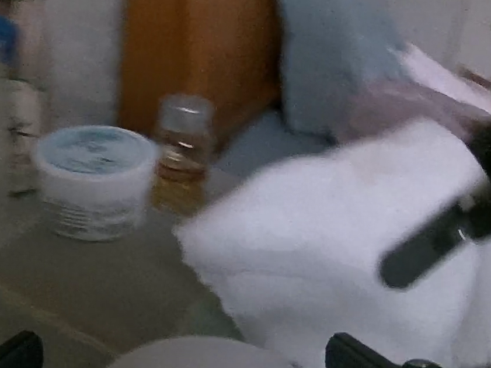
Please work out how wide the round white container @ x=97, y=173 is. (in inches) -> The round white container @ x=97, y=173 measures 3.4in across.
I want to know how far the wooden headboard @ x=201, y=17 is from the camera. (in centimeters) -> Seen from the camera, the wooden headboard @ x=201, y=17 lies at a depth of 48.7cm.
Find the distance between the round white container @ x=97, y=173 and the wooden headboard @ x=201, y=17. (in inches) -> The distance of the round white container @ x=97, y=173 from the wooden headboard @ x=201, y=17 is about 11.5in.
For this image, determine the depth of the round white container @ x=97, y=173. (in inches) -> The estimated depth of the round white container @ x=97, y=173 from the camera is 12.4in.
